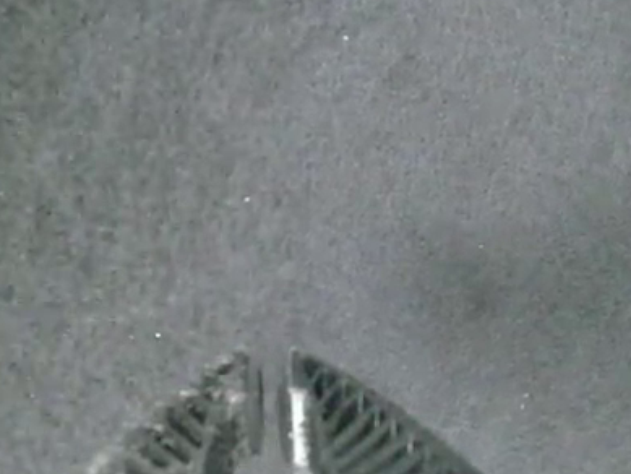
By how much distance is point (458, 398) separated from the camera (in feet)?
0.595

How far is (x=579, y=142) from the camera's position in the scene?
17.4cm

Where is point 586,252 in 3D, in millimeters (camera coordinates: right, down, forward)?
(66, 4, 178)

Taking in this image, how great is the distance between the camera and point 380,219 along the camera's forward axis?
0.568ft

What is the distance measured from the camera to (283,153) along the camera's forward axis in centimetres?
16.9

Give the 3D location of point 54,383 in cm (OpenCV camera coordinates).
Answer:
(-6.2, 3.5, 17.3)

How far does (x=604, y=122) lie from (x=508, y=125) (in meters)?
0.023

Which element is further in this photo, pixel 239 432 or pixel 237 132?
pixel 237 132

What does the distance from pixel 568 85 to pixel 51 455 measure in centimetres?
15.0

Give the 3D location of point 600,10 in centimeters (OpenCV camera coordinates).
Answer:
(6.5, -5.1, 17.0)

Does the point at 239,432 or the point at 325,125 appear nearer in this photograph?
the point at 239,432

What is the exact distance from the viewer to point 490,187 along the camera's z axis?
174 millimetres

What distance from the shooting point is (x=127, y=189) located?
0.168 meters

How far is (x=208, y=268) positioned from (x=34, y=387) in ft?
0.163

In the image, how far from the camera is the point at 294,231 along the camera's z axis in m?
0.172

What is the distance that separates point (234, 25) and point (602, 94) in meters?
0.086

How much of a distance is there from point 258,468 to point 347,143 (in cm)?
8.2

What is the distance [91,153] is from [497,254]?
9.7cm

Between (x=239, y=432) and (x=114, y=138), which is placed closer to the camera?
(x=239, y=432)

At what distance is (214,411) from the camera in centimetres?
11.2

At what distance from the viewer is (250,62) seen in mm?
166
